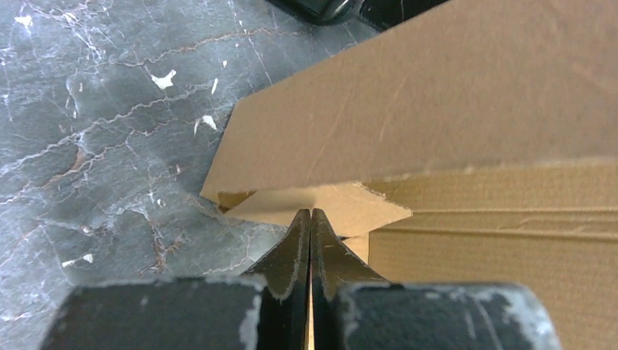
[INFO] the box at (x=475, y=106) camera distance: 67 mm
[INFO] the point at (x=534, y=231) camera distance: 126 mm
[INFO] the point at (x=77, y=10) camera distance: 122 mm
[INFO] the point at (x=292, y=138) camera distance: 111 mm
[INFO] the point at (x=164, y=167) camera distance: 139 mm
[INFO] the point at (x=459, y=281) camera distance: 149 mm
